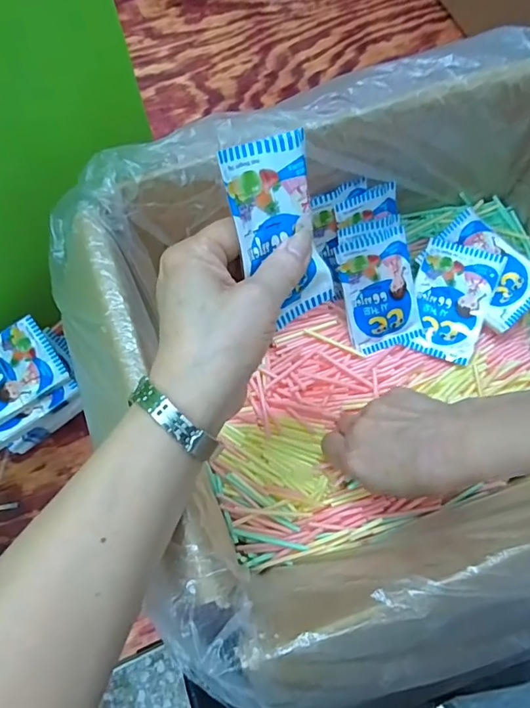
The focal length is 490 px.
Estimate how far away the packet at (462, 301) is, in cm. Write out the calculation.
Edge pixels: (467, 247), (431, 356)
Actual span: about 10.7 cm
Span in the image = sqrt((467 - 431)^2 + (356 - 247)^2) = 115 px
Distance from the camera = focal length * actual span / span in the image = 490 * 10.7 / 115 = 45.6 cm
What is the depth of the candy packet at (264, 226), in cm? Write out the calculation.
Edge pixels: (259, 139), (300, 316)
Actual span: about 10.2 cm
Span in the image = sqrt((300 - 259)^2 + (316 - 139)^2) = 182 px
Distance from the camera = focal length * actual span / span in the image = 490 * 10.2 / 182 = 27.5 cm
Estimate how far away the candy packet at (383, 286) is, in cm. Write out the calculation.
Edge pixels: (373, 221), (394, 345)
Actual span: about 11.2 cm
Span in the image = sqrt((394 - 373)^2 + (345 - 221)^2) = 126 px
Distance from the camera = focal length * actual span / span in the image = 490 * 11.2 / 126 = 43.6 cm
